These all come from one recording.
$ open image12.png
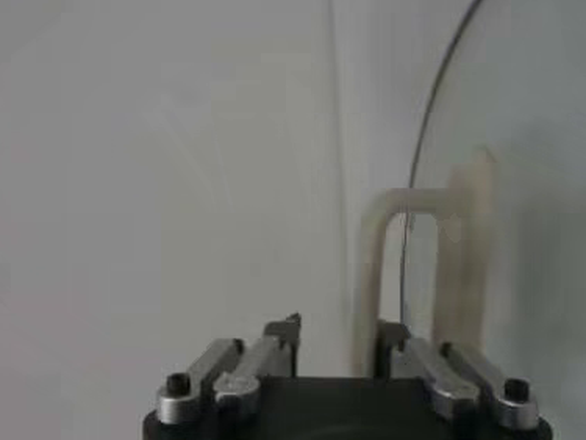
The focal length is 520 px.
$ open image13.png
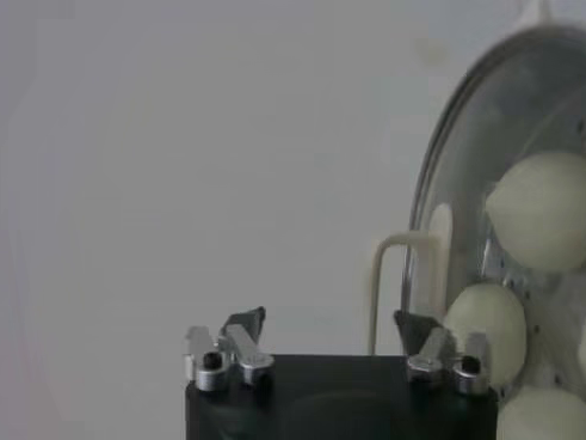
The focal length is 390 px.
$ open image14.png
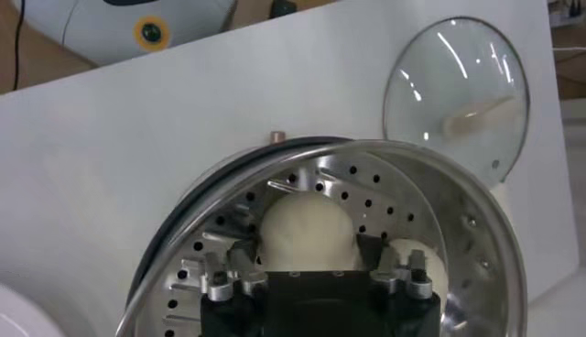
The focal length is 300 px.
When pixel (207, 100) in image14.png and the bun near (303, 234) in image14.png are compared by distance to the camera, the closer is the bun near (303, 234) in image14.png.
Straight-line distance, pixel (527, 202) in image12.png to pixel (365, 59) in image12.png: 243 mm.
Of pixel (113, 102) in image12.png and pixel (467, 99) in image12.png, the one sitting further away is pixel (113, 102) in image12.png.
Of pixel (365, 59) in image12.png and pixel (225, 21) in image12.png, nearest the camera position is pixel (365, 59) in image12.png.
